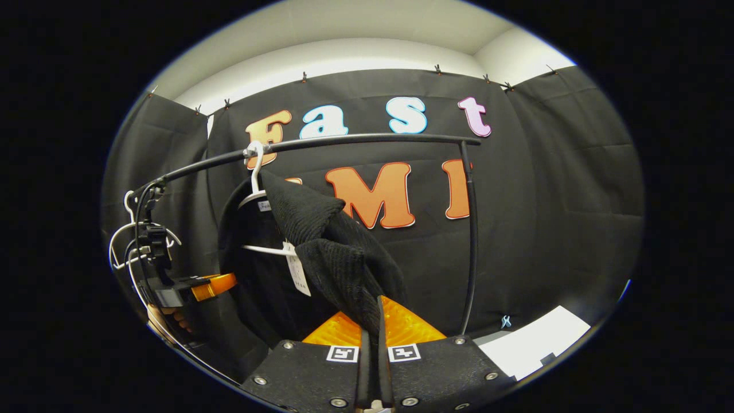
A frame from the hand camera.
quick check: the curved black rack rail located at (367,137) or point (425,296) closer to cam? The curved black rack rail located at (367,137) is the nearer one.
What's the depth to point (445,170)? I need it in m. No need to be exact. I'd say 0.76 m.
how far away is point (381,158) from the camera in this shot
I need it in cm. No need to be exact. Somewhere near 77 cm.
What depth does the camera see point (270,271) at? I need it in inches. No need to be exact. Its depth is about 11 in.
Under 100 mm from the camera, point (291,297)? nope
